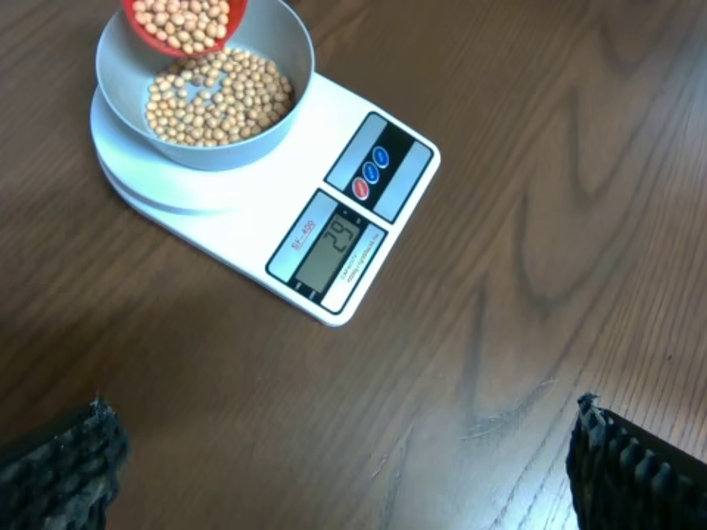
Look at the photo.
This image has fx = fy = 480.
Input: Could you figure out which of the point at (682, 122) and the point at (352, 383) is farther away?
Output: The point at (682, 122)
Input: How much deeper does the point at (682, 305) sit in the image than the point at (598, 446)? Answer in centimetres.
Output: 25.8 centimeters
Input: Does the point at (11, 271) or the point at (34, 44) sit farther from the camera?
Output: The point at (34, 44)
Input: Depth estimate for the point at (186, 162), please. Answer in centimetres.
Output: 28.3 centimeters
